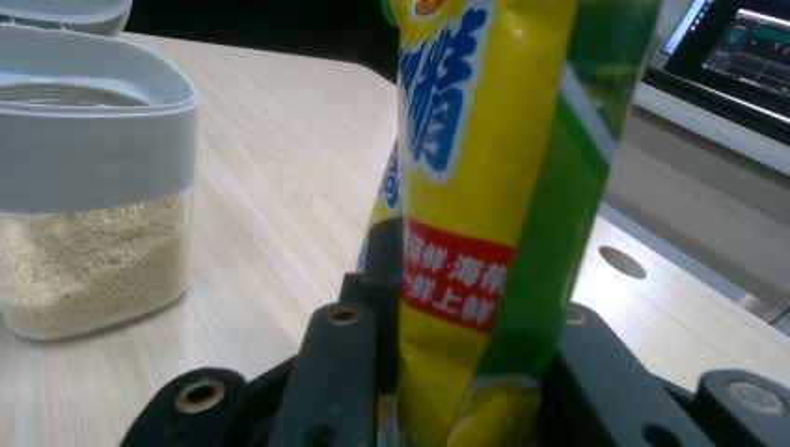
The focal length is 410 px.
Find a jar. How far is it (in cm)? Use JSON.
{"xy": [105, 192], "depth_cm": 13.6}
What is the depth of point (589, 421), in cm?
5.3
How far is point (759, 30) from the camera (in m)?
1.02
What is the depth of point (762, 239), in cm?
106.7
